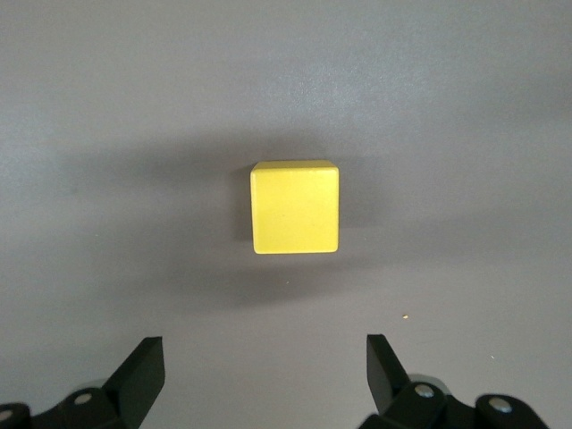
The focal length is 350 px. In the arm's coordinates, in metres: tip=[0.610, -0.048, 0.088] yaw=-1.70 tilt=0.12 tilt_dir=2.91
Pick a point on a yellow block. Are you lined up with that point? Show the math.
Yellow block: pixel (295, 194)
Where the gripper would land: (273, 267)
Offset right in the picture ≈ 0.015 m
Offset up in the picture ≈ 0.062 m
Picture right, in the arm's axes = (cos(yaw), sin(yaw)) = (cos(-1.70), sin(-1.70)) = (-0.129, -0.992)
Picture up, in the arm's axes = (-sin(yaw), cos(yaw)) = (0.992, -0.129)
Move = offset right · picture right + offset up · picture up = 0.015 · (-0.129, -0.992) + 0.062 · (0.992, -0.129) = (0.060, -0.023) m
Target = tip + move = (0.610, -0.048) + (0.060, -0.023) = (0.670, -0.071) m
Length of the move = √(0.060² + (-0.023)²) = 0.064 m
Lined up (within 0.02 m)? 0.064 ≥ 0.02, so no
